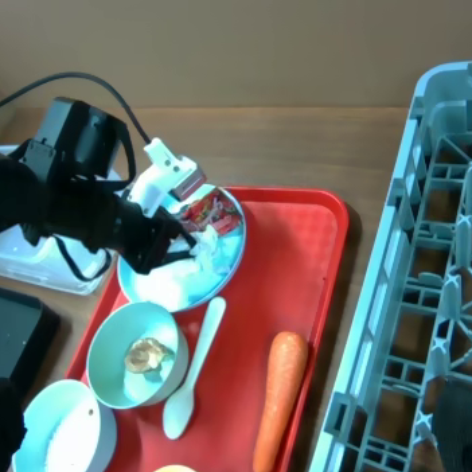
To bring the orange carrot and the gripper together by moving only the orange carrot, which way should it go in the camera view: left or right?
=> left
After mirroring the image horizontally, which of the two has the smaller x coordinate, the orange carrot or the red printed wrapper?
=> the orange carrot
